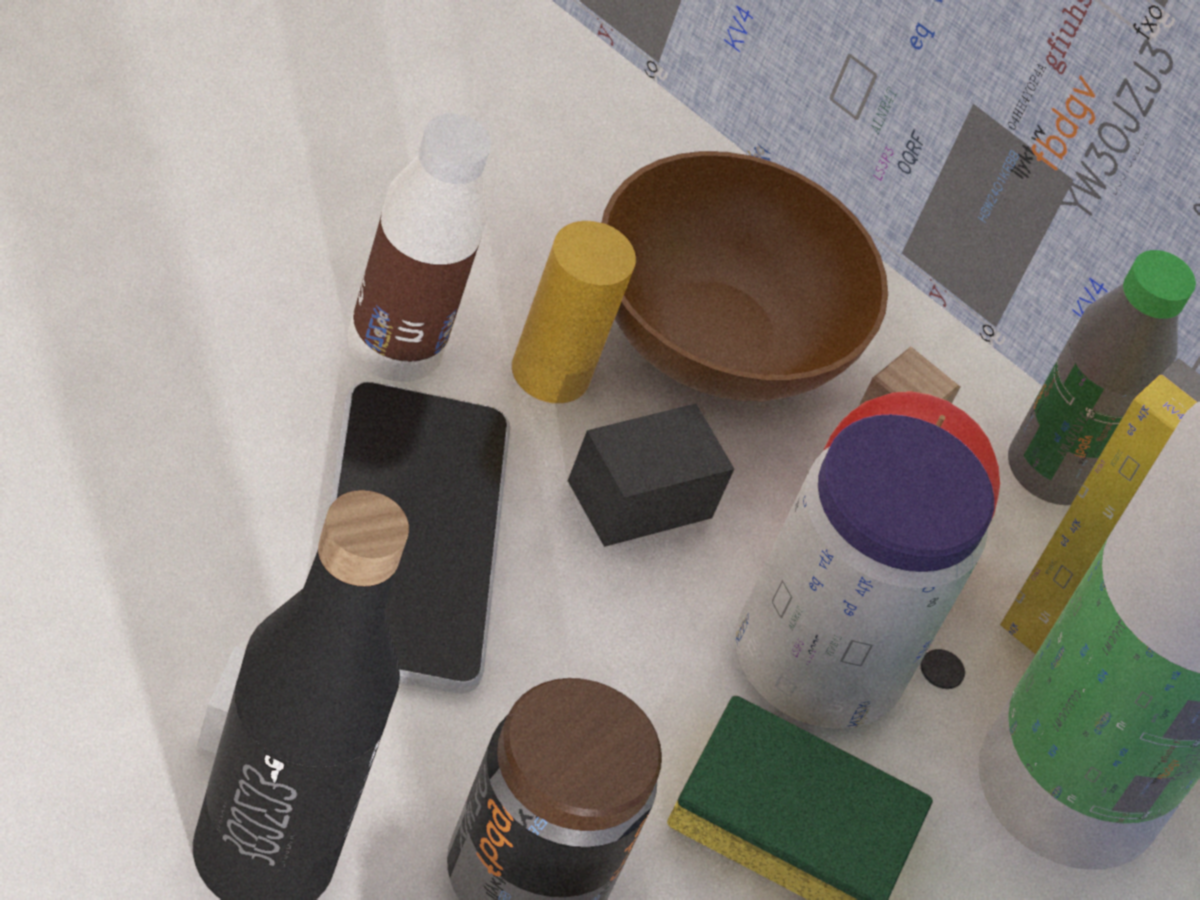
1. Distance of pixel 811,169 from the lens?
Approximately 6.6 ft
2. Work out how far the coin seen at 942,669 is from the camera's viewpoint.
Approximately 4.8 ft
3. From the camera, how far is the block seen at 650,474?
Approximately 4.7 ft
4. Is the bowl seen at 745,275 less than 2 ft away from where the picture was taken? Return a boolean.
False
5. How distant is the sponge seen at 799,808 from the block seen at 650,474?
Approximately 0.6 ft
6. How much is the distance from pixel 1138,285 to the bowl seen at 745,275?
Approximately 0.7 ft
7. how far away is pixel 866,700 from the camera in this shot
Approximately 4.6 ft
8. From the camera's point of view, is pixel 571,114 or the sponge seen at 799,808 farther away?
Pixel 571,114
